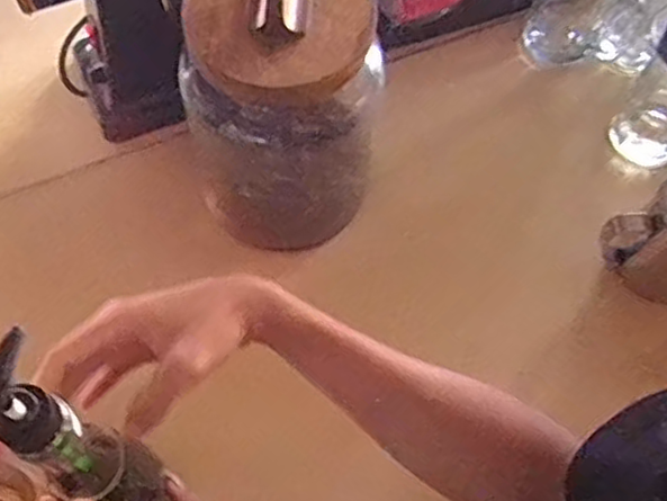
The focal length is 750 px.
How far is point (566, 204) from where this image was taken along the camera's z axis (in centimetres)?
71.2

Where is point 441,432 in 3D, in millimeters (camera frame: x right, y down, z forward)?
(69, 118, 490)

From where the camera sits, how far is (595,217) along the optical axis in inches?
27.81

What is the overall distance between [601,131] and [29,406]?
0.577 meters

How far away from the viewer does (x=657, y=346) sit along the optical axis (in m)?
0.639

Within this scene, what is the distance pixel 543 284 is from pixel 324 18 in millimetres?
331

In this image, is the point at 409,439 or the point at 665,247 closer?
the point at 409,439

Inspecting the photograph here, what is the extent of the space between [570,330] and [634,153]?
17.4cm

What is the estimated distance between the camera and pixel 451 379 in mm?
487

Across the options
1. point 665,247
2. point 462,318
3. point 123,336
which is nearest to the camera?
point 123,336

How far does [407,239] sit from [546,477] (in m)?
0.280

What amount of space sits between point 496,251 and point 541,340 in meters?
0.090

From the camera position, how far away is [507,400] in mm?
488

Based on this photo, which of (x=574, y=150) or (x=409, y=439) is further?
(x=574, y=150)

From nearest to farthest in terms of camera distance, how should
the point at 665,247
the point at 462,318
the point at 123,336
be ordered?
the point at 123,336
the point at 665,247
the point at 462,318

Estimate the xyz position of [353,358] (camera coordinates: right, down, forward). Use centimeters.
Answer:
(1.2, 7.0, 48.3)

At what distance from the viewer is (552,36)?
730 mm

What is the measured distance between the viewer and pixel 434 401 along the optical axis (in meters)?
0.486

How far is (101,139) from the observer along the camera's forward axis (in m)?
0.688

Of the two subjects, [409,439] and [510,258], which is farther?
[510,258]

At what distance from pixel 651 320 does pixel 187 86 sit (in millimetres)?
424

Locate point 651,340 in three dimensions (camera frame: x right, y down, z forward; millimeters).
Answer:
(261, 75, 643)

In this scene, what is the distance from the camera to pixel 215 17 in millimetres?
483
